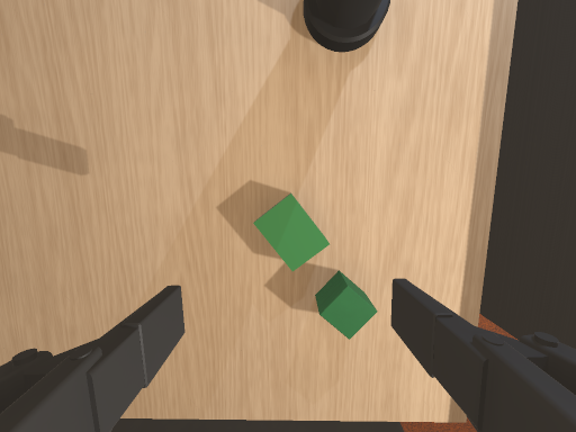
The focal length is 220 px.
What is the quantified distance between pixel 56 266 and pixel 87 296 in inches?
2.16

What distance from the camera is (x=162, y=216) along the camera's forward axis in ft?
0.92

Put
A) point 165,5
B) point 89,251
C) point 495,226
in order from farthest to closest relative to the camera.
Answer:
point 495,226, point 89,251, point 165,5

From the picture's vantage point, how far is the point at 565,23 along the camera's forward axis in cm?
41.4

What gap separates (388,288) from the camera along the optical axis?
29.0 centimetres

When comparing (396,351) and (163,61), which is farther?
(396,351)

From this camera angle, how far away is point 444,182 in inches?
10.66

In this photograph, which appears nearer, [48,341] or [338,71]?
[338,71]

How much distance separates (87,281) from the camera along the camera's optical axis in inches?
11.61

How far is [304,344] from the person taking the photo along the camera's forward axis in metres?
0.30

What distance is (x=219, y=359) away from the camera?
0.31 meters

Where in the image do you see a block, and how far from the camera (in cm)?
(291, 232), 24.8 cm

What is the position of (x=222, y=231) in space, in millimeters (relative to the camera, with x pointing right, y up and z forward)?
(-84, -19, 283)

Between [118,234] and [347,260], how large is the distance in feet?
0.97

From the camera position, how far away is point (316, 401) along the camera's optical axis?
1.032 feet

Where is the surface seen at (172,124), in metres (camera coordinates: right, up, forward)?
(-0.138, 0.110, 0.266)

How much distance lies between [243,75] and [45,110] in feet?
0.79

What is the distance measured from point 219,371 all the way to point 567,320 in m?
0.62
